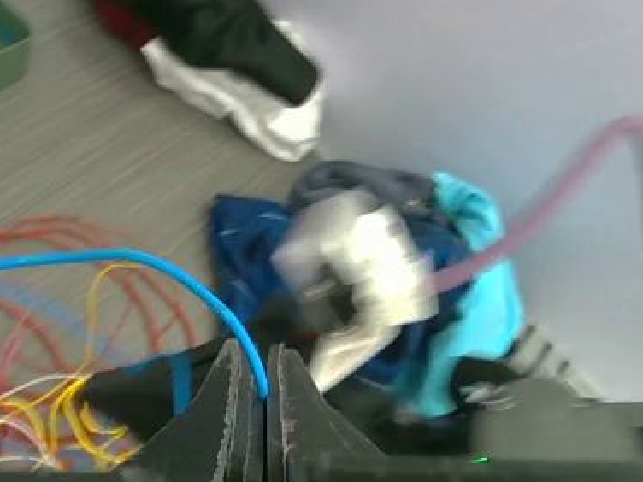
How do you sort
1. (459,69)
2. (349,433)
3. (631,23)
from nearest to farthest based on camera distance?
1. (349,433)
2. (631,23)
3. (459,69)

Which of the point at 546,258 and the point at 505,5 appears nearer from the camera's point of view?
the point at 505,5

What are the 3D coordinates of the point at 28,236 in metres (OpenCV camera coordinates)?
(-0.267, -0.004, 0.595)

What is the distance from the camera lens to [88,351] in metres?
0.57

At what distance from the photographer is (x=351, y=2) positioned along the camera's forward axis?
745 mm

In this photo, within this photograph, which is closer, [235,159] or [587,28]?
[587,28]

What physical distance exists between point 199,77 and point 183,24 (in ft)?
0.22

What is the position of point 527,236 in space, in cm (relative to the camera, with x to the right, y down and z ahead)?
(23.1, -0.4, 77.2)

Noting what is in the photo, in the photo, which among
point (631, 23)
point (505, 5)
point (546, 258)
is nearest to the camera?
point (631, 23)

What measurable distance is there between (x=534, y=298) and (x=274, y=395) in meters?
0.75

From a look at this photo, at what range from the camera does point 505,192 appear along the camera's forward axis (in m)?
0.76

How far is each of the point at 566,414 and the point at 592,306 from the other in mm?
572

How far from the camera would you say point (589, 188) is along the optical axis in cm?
70.0

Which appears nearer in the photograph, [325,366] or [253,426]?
[253,426]

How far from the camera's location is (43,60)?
0.69m

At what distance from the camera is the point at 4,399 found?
0.52m

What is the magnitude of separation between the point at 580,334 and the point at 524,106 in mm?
284

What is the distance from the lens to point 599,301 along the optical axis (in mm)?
762

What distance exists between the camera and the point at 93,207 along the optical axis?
0.64m

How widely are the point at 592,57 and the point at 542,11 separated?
2.43 inches

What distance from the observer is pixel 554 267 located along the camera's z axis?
0.77 m

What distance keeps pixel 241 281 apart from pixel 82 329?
15.3 cm

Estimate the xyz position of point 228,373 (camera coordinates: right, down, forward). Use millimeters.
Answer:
(-16, 23, 114)
